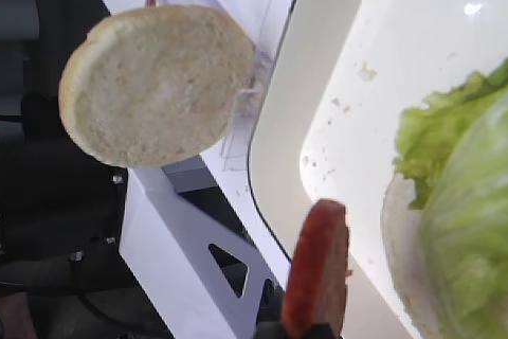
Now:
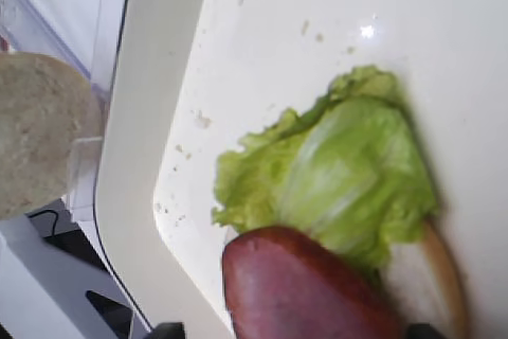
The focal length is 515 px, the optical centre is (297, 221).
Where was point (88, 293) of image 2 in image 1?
[211, 246]
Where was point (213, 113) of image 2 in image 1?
[378, 66]
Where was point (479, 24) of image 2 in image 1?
out of view
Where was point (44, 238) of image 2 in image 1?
[178, 192]
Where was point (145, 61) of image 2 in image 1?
[318, 11]
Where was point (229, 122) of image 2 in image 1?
[398, 72]
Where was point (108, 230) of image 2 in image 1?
[259, 179]
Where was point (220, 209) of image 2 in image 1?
[402, 159]
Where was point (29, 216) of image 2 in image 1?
[165, 169]
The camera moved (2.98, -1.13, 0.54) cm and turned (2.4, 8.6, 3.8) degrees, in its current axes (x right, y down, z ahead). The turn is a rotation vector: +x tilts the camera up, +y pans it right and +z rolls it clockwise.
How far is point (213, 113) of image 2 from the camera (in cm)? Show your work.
Match in image 1: (378, 66)
Lens distortion: small
With the camera's turn undone = (378, 66) rotated by (-2.4, -8.6, -3.8) degrees = (290, 88)
Disparity in x = 290 - 213 = 77 px
Pixels from centre = 290 - 297 = -7 px
Depth = (focal length · move right - pixels from centre · move ahead) / disparity = (515 · 2.98 - (-7) · 0.54) / 77 = (1534.7 - (-3.78)) / 77 = 1538.48 / 77 = 20.0 cm
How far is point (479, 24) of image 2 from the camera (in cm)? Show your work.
Match in image 1: out of view, so can't triangulate
Depth ≈ 11.7 cm
